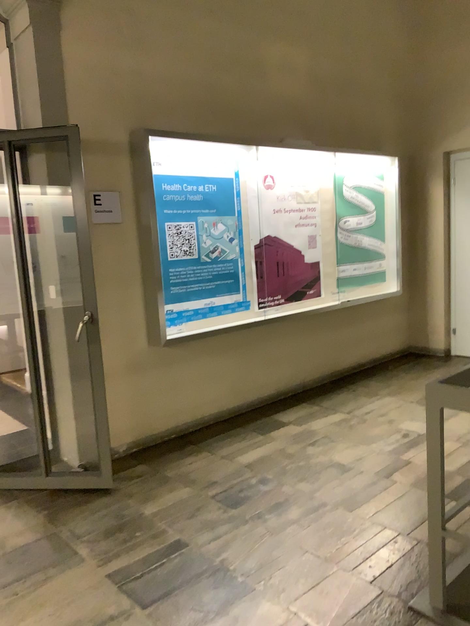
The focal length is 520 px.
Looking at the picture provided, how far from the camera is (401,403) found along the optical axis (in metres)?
4.34

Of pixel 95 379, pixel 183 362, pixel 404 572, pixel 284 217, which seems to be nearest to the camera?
pixel 404 572

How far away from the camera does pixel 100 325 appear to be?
3.53 m

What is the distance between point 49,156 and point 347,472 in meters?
2.64

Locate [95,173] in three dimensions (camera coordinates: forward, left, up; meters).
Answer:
(3.42, 0.91, 0.87)

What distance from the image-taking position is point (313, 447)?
3.58 m

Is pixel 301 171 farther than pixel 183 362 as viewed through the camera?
Yes

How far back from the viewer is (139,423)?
375 cm

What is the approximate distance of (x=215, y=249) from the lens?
4090 millimetres

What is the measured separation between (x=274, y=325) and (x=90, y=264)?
2003 millimetres

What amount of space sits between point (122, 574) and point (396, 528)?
1.31 metres

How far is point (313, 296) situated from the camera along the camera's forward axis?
4887 millimetres

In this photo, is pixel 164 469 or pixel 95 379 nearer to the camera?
pixel 95 379

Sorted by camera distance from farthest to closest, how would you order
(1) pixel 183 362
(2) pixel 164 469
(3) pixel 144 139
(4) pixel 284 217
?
(4) pixel 284 217
(1) pixel 183 362
(3) pixel 144 139
(2) pixel 164 469

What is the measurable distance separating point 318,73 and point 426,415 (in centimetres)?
382

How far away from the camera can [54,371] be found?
3.52 meters

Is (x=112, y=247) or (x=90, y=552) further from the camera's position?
(x=112, y=247)

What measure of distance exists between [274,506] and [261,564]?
519mm

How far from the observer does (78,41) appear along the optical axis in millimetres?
3277

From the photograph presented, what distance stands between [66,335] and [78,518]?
3.89 ft

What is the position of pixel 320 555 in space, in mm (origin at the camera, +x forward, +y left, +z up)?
(2371, -395, -1135)

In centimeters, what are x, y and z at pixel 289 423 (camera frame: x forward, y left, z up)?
(409, -43, -92)

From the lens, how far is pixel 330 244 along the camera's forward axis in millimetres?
4988
